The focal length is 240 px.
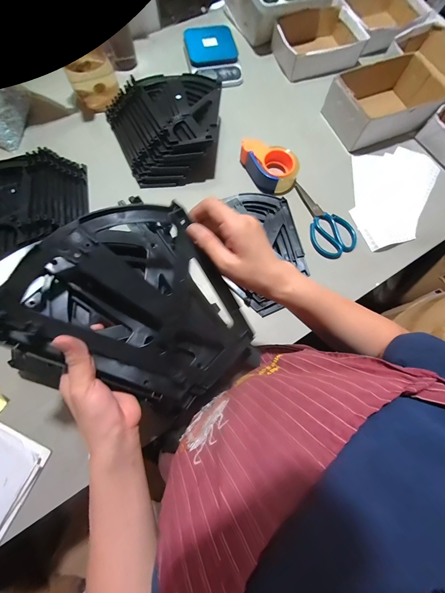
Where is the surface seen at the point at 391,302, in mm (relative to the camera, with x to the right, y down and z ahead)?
(632, 22, 913)

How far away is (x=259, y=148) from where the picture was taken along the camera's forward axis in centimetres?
58.9

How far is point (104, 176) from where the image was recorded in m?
0.648

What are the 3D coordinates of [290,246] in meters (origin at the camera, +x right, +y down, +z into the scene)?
(0.151, -0.111, 0.539)

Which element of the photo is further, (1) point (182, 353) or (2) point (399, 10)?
(2) point (399, 10)

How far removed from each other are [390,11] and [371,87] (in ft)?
1.412

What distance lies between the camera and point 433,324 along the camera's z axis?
0.488m

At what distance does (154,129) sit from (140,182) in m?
0.123

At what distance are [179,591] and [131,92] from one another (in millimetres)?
853

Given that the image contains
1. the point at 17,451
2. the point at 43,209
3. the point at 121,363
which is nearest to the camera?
the point at 121,363

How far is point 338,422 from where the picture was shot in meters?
0.179

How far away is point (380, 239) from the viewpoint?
1.867 feet

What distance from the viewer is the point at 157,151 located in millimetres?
570

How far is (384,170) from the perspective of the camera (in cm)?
64.1

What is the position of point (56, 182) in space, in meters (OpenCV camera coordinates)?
(-0.379, -0.260, 0.555)

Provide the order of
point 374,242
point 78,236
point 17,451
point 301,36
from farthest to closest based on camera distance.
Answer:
1. point 301,36
2. point 374,242
3. point 17,451
4. point 78,236

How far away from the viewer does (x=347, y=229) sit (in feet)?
1.929

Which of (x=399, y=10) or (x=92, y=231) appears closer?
(x=92, y=231)

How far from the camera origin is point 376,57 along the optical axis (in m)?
0.762

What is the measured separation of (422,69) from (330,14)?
39.4 centimetres

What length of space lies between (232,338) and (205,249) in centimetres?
12.8

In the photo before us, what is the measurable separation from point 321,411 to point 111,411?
0.216 meters

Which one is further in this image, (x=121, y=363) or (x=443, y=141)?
(x=443, y=141)
